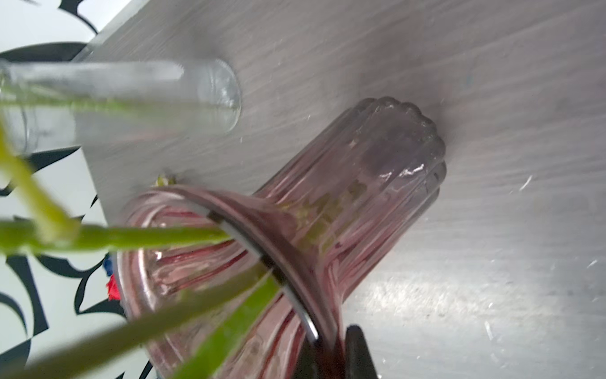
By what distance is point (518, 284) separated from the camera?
0.816 ft

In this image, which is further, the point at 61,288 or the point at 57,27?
the point at 61,288

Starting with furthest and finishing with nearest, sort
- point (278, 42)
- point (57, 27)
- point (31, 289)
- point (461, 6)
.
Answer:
point (31, 289)
point (57, 27)
point (278, 42)
point (461, 6)

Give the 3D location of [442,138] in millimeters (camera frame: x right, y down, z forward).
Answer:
(124, -43, 254)

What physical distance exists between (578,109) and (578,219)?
7.8 centimetres

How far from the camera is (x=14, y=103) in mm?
241

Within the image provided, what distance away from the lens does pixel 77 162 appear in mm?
712

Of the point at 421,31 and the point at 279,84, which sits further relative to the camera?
the point at 279,84

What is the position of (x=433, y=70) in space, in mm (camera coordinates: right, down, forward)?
(113, -96, 244)

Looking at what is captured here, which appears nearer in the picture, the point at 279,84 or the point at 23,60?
the point at 279,84

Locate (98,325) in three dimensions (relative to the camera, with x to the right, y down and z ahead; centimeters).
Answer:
(-44.8, 27.8, 73.9)

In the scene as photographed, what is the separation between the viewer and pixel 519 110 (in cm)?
21.6

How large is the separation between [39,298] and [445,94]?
32.11 inches

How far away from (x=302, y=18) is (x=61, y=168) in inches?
25.62

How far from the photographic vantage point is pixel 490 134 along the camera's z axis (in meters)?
0.23

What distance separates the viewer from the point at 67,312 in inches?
27.49

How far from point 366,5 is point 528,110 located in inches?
6.43

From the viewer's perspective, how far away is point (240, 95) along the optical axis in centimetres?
38.2

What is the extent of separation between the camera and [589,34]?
0.18 m

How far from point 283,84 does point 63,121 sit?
19.9cm

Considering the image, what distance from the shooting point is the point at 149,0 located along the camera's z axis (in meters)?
0.44

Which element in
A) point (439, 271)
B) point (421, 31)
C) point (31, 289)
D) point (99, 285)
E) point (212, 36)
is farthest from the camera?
point (99, 285)

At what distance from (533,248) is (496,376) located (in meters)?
0.13
